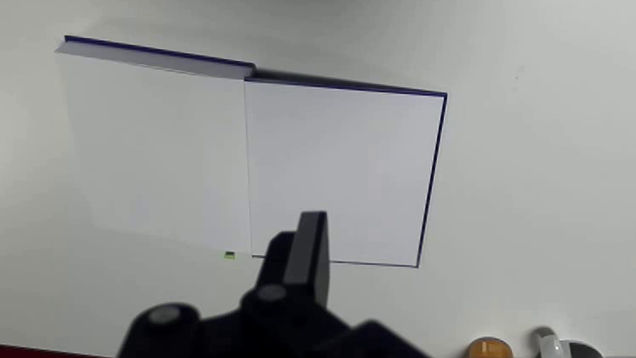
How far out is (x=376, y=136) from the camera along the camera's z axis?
2.018 ft

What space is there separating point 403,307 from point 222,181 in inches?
11.12

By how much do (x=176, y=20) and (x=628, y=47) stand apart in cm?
43.7

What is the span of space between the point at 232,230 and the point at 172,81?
0.190 m

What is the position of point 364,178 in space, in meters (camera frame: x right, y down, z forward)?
(0.052, -0.001, 0.647)

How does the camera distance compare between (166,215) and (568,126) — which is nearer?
(568,126)

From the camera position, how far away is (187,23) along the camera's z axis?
0.602m

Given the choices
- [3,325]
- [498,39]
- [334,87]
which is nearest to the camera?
[498,39]

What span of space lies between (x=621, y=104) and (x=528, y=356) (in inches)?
14.53

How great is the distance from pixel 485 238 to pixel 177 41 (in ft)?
1.310

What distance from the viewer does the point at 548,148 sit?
580mm

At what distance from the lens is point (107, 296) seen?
2.837 ft

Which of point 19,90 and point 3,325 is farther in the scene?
point 3,325

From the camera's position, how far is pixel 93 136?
2.191 ft

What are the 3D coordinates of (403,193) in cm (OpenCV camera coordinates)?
(9.6, 1.6, 64.6)

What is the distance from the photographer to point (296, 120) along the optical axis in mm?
627

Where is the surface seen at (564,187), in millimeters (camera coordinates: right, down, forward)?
(262, 9, 599)

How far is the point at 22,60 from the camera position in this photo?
26.53 inches

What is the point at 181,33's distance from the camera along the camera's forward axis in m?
0.610

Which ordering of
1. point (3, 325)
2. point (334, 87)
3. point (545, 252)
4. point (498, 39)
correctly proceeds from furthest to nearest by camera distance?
point (3, 325) > point (545, 252) > point (334, 87) > point (498, 39)

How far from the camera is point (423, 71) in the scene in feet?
1.863

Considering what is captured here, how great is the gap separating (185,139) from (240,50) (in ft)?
0.375
